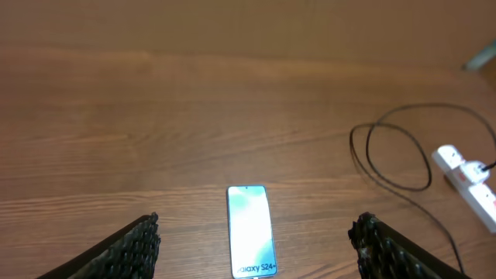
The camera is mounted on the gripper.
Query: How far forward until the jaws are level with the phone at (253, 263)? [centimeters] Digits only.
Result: 21.5
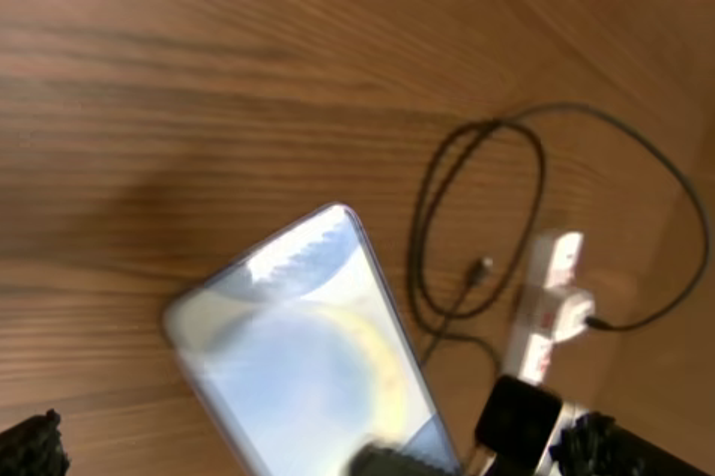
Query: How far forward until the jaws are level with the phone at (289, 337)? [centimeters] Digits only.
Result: 7.3
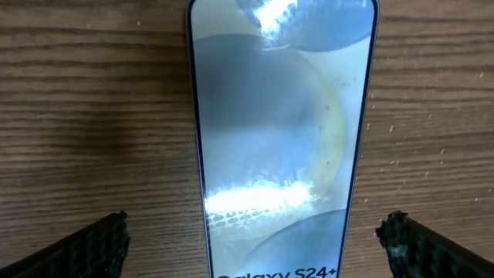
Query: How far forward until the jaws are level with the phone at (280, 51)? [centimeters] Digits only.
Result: 4.2
